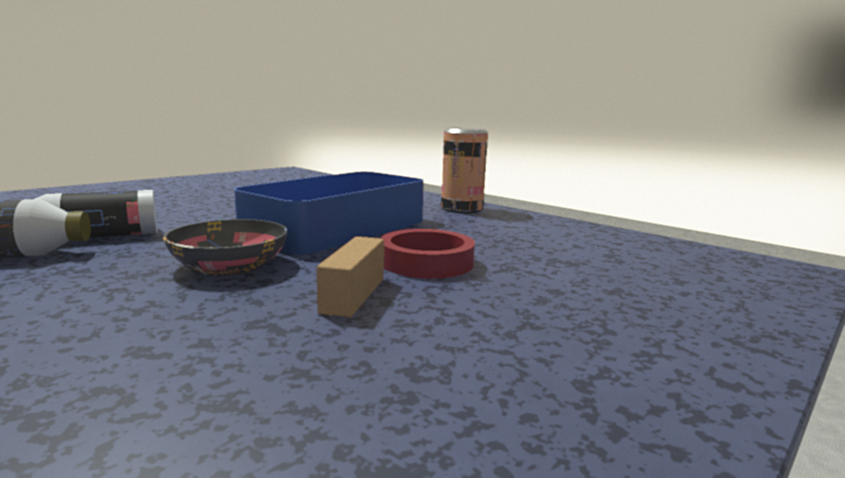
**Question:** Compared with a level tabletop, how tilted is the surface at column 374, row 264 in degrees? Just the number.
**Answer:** 90

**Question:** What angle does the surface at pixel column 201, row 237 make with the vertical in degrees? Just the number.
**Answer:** 32

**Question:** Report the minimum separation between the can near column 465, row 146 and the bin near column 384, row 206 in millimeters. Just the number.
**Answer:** 64

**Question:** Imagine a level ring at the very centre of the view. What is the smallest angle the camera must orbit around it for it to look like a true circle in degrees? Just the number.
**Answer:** 75

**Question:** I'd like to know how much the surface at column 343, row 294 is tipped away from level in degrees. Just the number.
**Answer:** 90

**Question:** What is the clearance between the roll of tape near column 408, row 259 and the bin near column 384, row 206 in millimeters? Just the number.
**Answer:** 64

